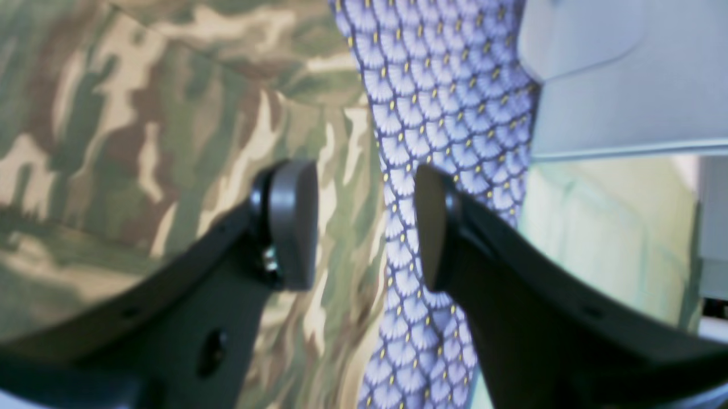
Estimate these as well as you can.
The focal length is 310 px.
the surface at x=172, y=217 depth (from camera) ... 18.3 cm
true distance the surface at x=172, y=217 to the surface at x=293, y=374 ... 14.0 cm
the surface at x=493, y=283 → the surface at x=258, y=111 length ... 18.6 cm
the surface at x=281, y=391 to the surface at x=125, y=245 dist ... 14.4 cm
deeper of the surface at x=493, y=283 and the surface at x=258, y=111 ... The surface at x=258, y=111
